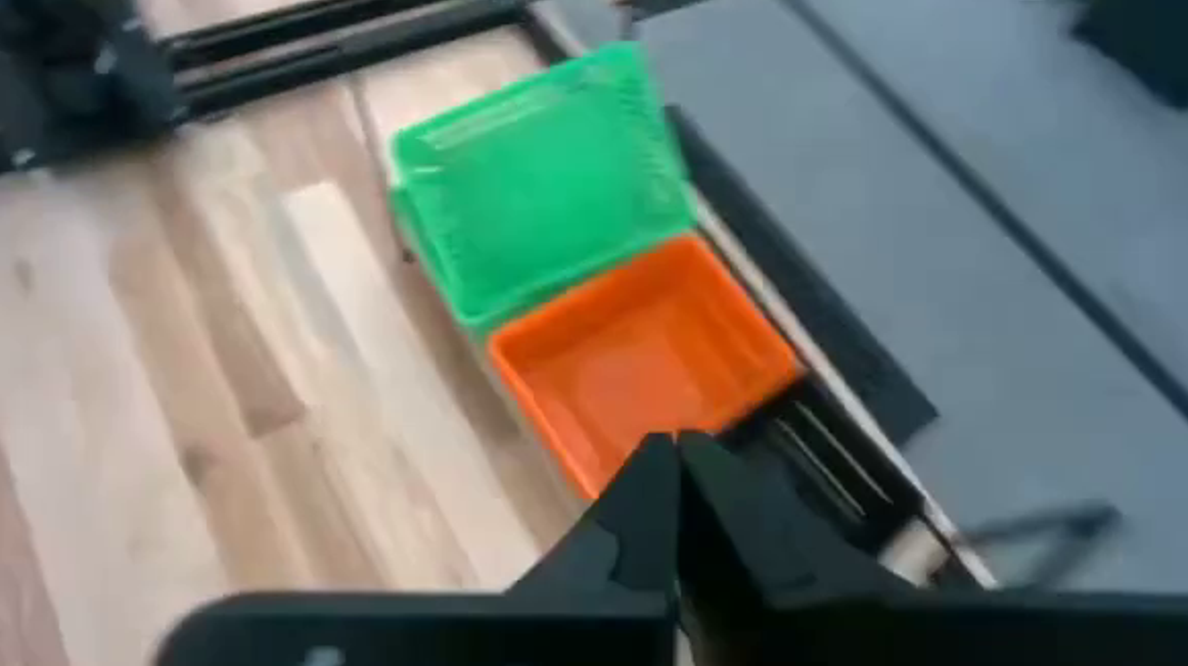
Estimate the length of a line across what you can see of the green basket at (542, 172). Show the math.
Real size ≈ 17.3 cm
Opposite edges: (415, 244), (669, 137)
Size in the image = sqrt((669 - 415)^2 + (244 - 137)^2) = 276 px
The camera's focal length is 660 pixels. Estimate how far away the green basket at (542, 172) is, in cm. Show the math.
Distance from the camera = focal length * real size / size in the image = 660 * 17.3 / 276 = 41.4 cm
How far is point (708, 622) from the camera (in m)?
0.08
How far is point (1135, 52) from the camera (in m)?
2.29
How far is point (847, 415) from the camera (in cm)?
41.0
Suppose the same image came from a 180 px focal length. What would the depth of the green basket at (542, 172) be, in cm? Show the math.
Distance from the camera = focal length * real size / size in the image = 180 * 17.3 / 276 = 11.3 cm
